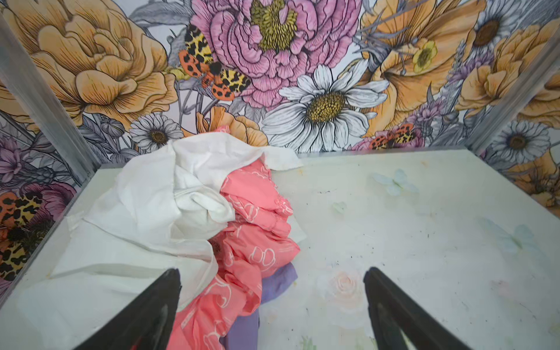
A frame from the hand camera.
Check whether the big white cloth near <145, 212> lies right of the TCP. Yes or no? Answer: no
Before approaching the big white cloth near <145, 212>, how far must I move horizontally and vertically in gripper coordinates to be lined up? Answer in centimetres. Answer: left 16.1; down 7.1
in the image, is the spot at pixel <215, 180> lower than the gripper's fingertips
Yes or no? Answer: no
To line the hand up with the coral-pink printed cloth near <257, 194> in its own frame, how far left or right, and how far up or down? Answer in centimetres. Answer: left 2.1; down 8.2
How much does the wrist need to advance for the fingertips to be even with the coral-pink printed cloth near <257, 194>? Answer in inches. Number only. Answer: 7.6
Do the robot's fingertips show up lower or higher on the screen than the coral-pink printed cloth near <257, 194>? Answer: lower
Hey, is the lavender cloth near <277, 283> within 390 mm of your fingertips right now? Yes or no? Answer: yes
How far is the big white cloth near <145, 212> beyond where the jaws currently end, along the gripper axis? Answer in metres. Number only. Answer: 0.142
